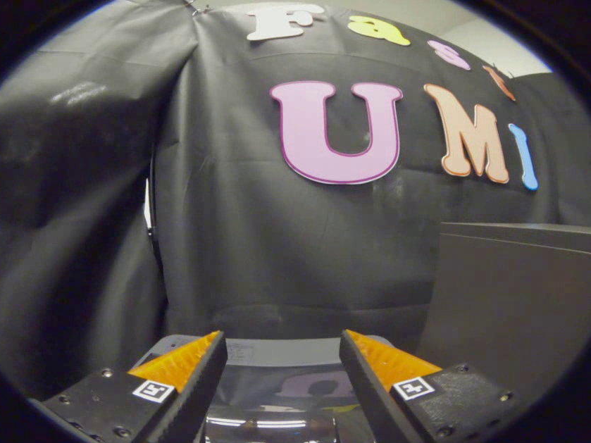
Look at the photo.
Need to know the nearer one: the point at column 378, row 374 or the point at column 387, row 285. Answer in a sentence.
Between the point at column 387, row 285 and the point at column 378, row 374, the nearer to the camera turns out to be the point at column 378, row 374.

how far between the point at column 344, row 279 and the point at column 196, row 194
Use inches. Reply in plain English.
Straight-line distance, the point at column 344, row 279 to the point at column 196, row 194: 11.1in.

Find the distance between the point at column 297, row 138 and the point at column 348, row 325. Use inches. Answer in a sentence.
The straight-line distance between the point at column 297, row 138 and the point at column 348, row 325 is 14.5in.

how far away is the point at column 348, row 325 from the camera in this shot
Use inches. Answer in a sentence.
The point at column 348, row 325 appears at a camera distance of 14.0in.

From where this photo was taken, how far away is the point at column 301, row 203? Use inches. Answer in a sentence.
Measured from the camera, the point at column 301, row 203 is 13.9in away.

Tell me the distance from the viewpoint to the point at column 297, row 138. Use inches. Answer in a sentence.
The range from the camera to the point at column 297, row 138 is 13.8in.

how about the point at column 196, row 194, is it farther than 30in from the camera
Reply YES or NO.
NO.

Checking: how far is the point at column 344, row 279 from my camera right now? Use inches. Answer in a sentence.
Along the camera's viewing axis, the point at column 344, row 279 is 13.7in out.

